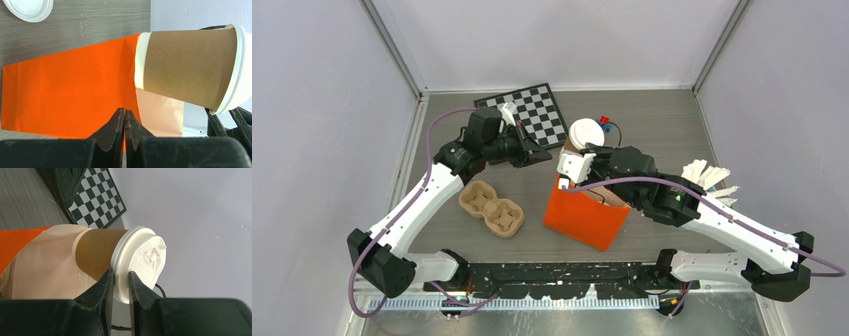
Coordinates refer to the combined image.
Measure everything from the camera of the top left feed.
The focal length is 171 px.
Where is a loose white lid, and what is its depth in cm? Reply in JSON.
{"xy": [27, 6], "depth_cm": 30.9}
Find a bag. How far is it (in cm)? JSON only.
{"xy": [65, 93], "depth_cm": 21.5}
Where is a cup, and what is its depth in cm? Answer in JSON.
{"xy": [188, 66], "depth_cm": 15.1}
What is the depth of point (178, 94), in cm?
16.7
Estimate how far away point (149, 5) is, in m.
0.681
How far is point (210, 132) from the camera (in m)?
0.224
